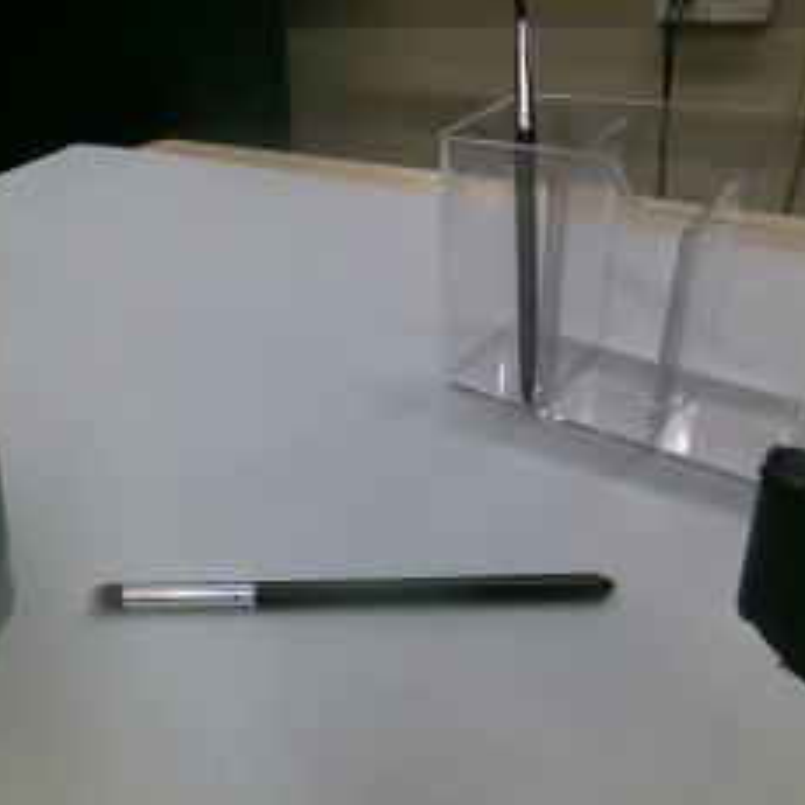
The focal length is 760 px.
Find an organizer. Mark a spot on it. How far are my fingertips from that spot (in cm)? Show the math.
Where the fingertips would meet: at (363, 462), depth ≈ 11.2 cm
Organizer: at (733, 274), depth ≈ 21.5 cm
Ahead = object depth − fingertip depth = 21.5 − 11.2 = 10.3 cm
Right of the fingertips ≈ 11.3 cm
Down from the fingertips ≈ -4.7 cm
Total distance = √(ahead² + right² + down²) = √(10.3² + 11.3² + (-4.7)²) = 16.0 cm
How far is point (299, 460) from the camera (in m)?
0.282
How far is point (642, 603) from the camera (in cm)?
21.1
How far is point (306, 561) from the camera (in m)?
0.239
